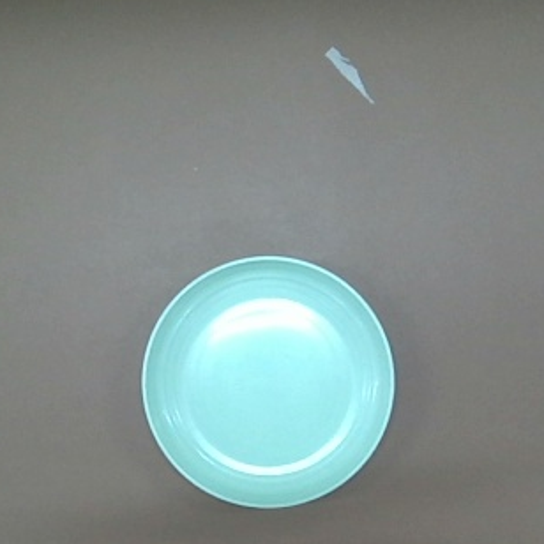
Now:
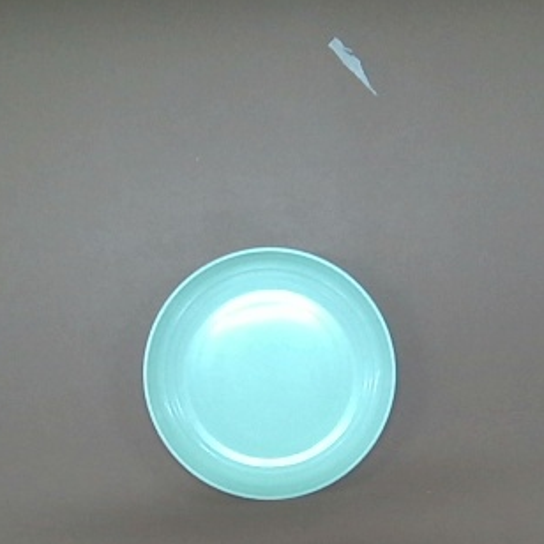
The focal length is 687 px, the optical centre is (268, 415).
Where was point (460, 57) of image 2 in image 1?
[457, 66]
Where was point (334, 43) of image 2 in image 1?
[331, 52]
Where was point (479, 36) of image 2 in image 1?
[476, 44]
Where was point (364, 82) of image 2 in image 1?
[361, 91]
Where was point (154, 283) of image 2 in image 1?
[153, 292]
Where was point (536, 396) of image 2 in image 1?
[534, 403]
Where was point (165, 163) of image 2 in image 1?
[163, 173]
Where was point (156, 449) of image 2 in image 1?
[156, 457]
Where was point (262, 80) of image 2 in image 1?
[260, 90]
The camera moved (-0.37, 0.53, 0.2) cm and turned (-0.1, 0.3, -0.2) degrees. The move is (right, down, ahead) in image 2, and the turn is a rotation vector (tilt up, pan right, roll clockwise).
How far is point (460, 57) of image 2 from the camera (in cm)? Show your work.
Same point in image 1: (457, 66)
Lens distortion: small
Corrected for the turn = (457, 66) rotated by (0.1, -0.3, 0.2) degrees = (455, 66)
Parallax in y = 66 - 57 = 9 px, too small to triangulate
Depth by eye ≈ 53.4 cm
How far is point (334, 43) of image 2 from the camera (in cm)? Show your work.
Same point in image 1: (331, 52)
Lens distortion: small
Corrected for the turn = (331, 52) rotated by (0.1, -0.3, 0.2) degrees = (329, 51)
Parallax in y = 51 - 43 = 8 px, too small to triangulate
Depth by eye ≈ 53.3 cm
